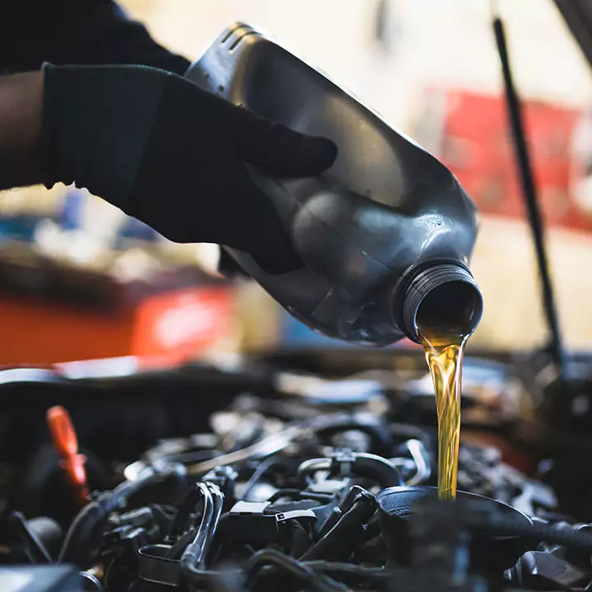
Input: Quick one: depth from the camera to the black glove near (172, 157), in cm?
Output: 70.4 cm
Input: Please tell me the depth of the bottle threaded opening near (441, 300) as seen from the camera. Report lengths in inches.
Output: 28.9 in
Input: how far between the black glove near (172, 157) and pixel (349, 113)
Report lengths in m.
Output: 0.121 m
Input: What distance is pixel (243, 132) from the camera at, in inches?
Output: 28.0 in
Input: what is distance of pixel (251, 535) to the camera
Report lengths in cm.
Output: 67.1 cm
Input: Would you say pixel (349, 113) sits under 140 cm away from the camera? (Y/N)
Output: Y
